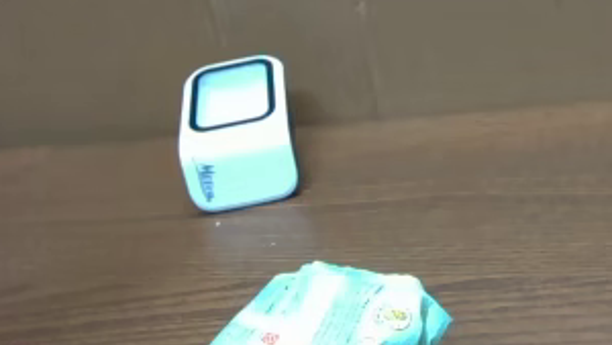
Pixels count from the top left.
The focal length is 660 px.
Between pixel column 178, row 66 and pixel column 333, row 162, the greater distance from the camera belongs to pixel column 178, row 66.
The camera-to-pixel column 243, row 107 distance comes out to 55.4 centimetres.
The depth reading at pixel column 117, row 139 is 76.9 centimetres.
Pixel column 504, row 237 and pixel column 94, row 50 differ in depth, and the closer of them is pixel column 504, row 237.
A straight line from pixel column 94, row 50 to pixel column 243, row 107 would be 25.3 centimetres long.
